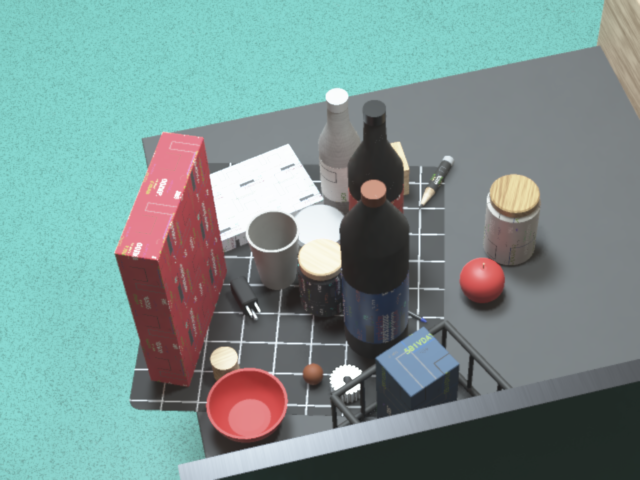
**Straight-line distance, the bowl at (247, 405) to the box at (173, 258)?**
Around 0.8 ft

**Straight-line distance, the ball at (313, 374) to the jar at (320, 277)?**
Around 0.4 ft

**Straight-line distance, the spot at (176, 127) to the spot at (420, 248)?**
Around 4.0 ft

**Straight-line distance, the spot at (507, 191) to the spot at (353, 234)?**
Around 1.0 ft

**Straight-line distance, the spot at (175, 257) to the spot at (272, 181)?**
Around 1.2 ft

